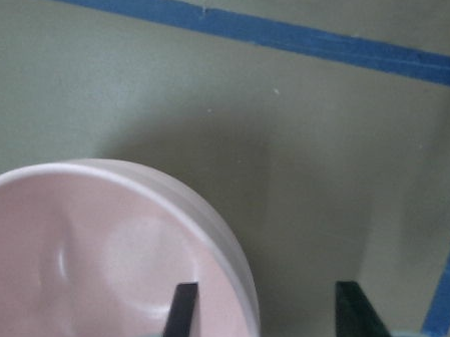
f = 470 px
From the jaws, how far left or right is the small deep pink bowl located at (x=62, y=261)?
a. right by 93 mm
b. left by 93 mm
Answer: b
How much approach distance remains between the fingertips and the small deep pink bowl located at (x=62, y=261)?
a. 34 mm
b. 58 mm
Answer: b
